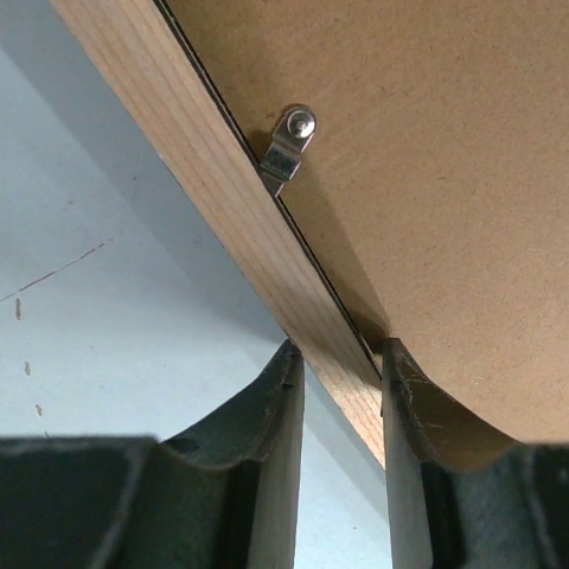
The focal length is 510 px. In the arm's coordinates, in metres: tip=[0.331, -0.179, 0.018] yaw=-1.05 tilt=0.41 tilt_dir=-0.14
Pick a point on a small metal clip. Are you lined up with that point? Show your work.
Small metal clip: pixel (298, 123)
Where the gripper would land: (346, 350)
Error right in the picture ≈ -0.009 m
Error up in the picture ≈ 0.064 m
Picture right, in the arm's axes = (cos(yaw), sin(yaw)) = (cos(-1.05), sin(-1.05)) = (0.498, -0.867)
Picture up, in the arm's axes = (-sin(yaw), cos(yaw)) = (0.867, 0.498)
Move = error right × picture right + error up × picture up = -0.009 × (0.498, -0.867) + 0.064 × (0.867, 0.498) = (0.051, 0.040) m
Goal = tip + move = (0.331, -0.179) + (0.051, 0.040) = (0.382, -0.139) m
Distance to move = √(0.051² + 0.040²) = 0.065 m
Lined up (within 0.02 m)? 0.065 ≥ 0.02, so no
